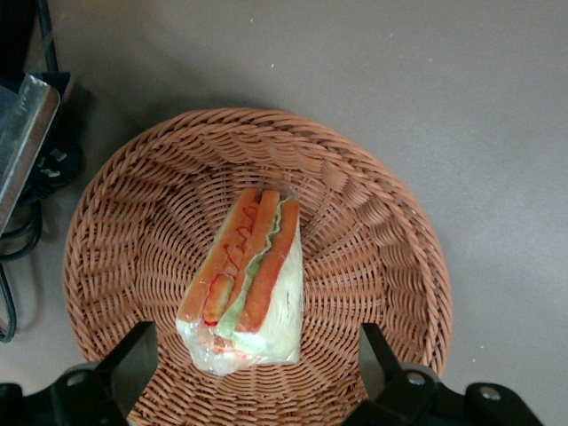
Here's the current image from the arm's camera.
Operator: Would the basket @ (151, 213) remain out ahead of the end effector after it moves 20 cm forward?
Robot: No.
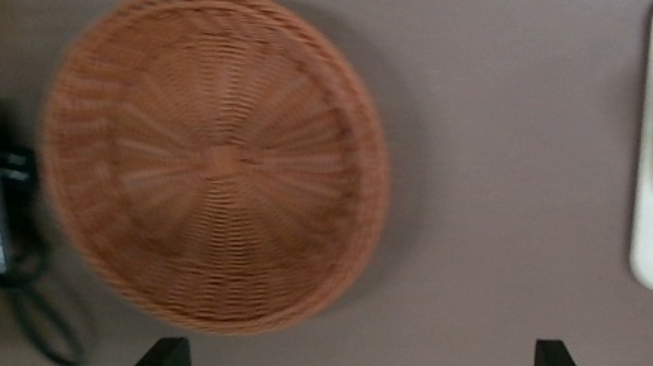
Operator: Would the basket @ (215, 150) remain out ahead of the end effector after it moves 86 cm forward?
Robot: No.
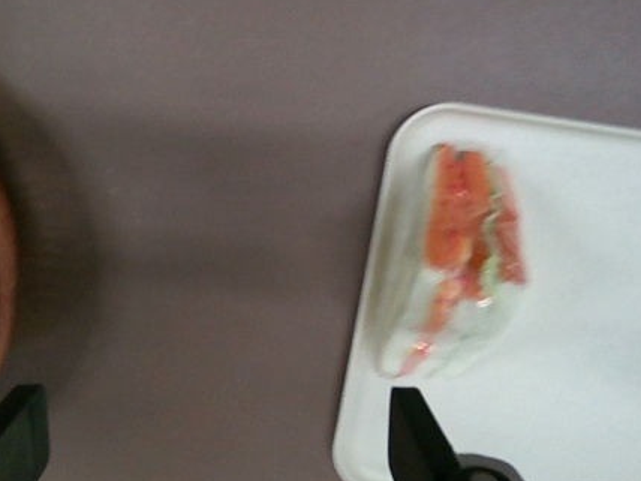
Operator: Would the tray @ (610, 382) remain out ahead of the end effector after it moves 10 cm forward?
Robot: Yes.
